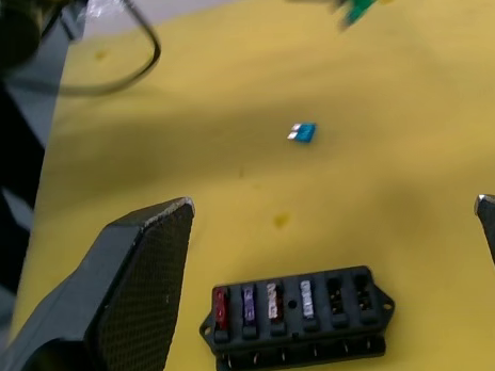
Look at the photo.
### How wide is the fuse box @ (x=301, y=319) from the gripper's point of view (centimetres)? Number only.
4.3

### Distance of the fuse box @ (x=301, y=319) from the lens (centimetres)? Number only.
21.4

### What would the fuse box @ (x=301, y=319) measure tip to tip (centimetres)? Number only.
10.8

